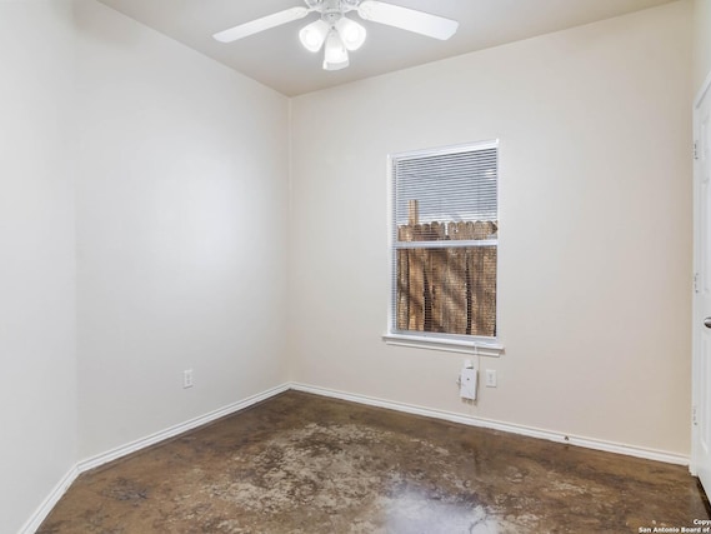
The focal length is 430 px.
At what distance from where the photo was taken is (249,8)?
2489 mm

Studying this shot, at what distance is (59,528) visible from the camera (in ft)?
6.18

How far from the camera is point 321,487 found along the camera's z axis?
2.25 metres

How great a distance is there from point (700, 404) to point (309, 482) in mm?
2119

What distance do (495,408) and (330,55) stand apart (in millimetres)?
2532

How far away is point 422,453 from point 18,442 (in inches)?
82.3

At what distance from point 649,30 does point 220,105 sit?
9.39ft

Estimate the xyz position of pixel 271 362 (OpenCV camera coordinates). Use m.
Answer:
(-0.75, 0.85, 3.81)

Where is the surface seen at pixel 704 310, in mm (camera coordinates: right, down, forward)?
(1775, 223, 2224)

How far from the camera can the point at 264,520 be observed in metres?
1.95

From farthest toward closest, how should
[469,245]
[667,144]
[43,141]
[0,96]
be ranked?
[469,245] → [667,144] → [43,141] → [0,96]

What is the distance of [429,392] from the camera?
3342 mm

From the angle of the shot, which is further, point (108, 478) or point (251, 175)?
point (251, 175)

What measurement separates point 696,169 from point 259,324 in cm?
316

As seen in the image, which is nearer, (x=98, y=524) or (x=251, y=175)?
(x=98, y=524)

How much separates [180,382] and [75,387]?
742 millimetres

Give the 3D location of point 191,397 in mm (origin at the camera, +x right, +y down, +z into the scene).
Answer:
(-1182, 938, 3066)

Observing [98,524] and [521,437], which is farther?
[521,437]

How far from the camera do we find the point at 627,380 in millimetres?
2667

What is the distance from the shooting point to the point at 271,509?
6.70 feet

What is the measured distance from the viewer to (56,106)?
214cm

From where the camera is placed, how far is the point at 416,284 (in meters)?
3.49

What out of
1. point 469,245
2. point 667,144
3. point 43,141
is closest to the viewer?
point 43,141
